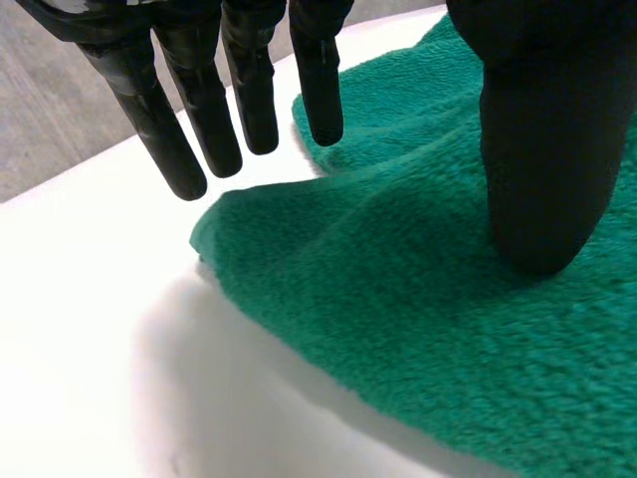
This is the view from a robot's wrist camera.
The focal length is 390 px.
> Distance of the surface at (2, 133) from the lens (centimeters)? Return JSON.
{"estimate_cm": 47.2}
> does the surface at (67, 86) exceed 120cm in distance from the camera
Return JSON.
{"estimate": false}
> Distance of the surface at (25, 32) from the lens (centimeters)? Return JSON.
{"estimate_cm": 47.1}
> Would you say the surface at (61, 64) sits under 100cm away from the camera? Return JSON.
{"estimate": true}
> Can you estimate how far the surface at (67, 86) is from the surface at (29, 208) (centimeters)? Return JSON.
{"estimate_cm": 18.0}
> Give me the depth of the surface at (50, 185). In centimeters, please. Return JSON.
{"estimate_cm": 49.2}
